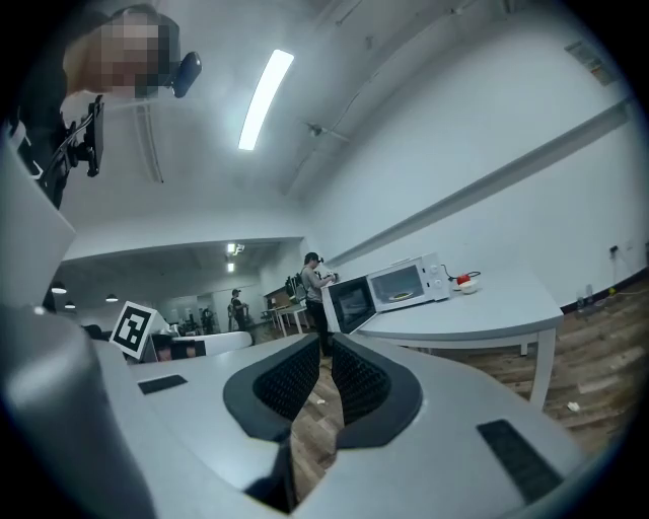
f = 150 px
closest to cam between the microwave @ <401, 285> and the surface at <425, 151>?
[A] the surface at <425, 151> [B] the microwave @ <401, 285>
[B] the microwave @ <401, 285>
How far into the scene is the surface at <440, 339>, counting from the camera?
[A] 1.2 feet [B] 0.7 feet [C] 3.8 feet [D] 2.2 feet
[A] 1.2 feet
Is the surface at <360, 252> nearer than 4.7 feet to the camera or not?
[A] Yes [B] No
[B] No
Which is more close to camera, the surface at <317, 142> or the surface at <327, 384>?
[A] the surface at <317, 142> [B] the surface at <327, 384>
[B] the surface at <327, 384>
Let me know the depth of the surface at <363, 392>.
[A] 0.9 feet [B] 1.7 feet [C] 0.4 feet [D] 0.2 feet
[D] 0.2 feet
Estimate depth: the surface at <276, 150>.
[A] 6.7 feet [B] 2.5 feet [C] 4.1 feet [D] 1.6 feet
[A] 6.7 feet
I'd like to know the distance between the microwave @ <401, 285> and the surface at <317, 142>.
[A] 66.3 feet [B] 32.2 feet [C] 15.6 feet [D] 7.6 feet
[D] 7.6 feet
